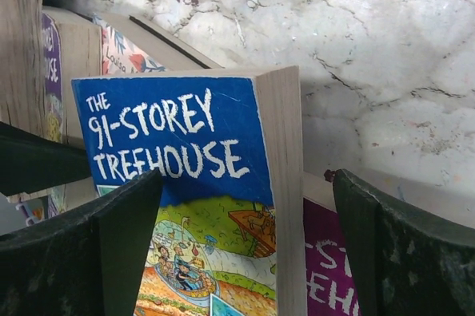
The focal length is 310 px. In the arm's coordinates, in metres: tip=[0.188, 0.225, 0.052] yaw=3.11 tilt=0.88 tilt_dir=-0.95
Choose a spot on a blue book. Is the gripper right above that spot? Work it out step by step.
Blue book: pixel (219, 132)
Spot straight below the gripper: (246, 177)
Error right in the picture: about 0.005 m, ignoring height (the point only appears left of the landing spot because of the viewpoint)
Error up in the picture: about 0.026 m
Picture right, in the arm's axes = (cos(yaw), sin(yaw)) = (cos(3.11), sin(3.11)) = (-1.000, 0.032)
Picture up, in the arm's axes = (-sin(yaw), cos(yaw)) = (-0.032, -1.000)
Move = error right * picture right + error up * picture up = 0.005 * (-1.000, 0.032) + 0.026 * (-0.032, -1.000) = (-0.006, -0.026) m
Target = tip + move = (0.188, 0.225) + (-0.006, -0.026) = (0.182, 0.199) m
Distance to move = sqrt((-0.006)^2 + (-0.026)^2) = 0.027 m
Lined up (within 0.02 m)? 0.027 >= 0.02, so no
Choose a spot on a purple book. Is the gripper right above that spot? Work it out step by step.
Purple book: pixel (333, 305)
Spot straight below the gripper: (246, 177)
Error right in the picture: about 0.039 m
Error up in the picture: about -0.064 m
Picture right, in the arm's axes = (cos(yaw), sin(yaw)) = (cos(3.11), sin(3.11)) = (-1.000, 0.032)
Picture up, in the arm's axes = (-sin(yaw), cos(yaw)) = (-0.032, -1.000)
Move = error right * picture right + error up * picture up = 0.039 * (-1.000, 0.032) + (-0.064) * (-0.032, -1.000) = (-0.037, 0.065) m
Target = tip + move = (0.188, 0.225) + (-0.037, 0.065) = (0.151, 0.290) m
Distance to move = sqrt((-0.037)^2 + 0.065^2) = 0.075 m
Lined up (within 0.02 m)? 0.075 >= 0.02, so no
